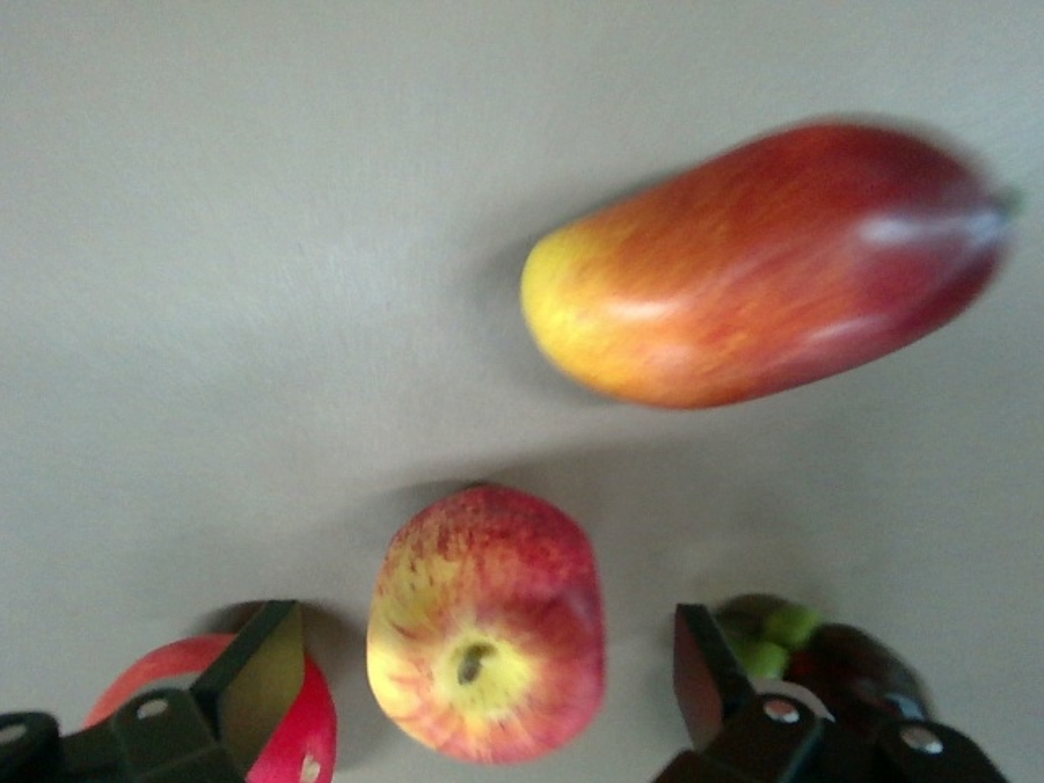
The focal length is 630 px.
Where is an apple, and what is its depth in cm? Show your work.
Pixel: (486, 627)
Opposite edges: (369, 623), (602, 623)
Apparent size = 602 − 369 = 233 px
True size ≈ 6.2 cm
Distance from the camera = focal length × true size ÷ apparent size = 630 × 6.2 ÷ 233 = 16.8 cm
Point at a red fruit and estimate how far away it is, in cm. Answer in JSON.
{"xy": [299, 754], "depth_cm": 19.2}
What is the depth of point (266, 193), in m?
0.20
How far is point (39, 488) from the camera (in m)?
0.23
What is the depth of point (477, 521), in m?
0.17
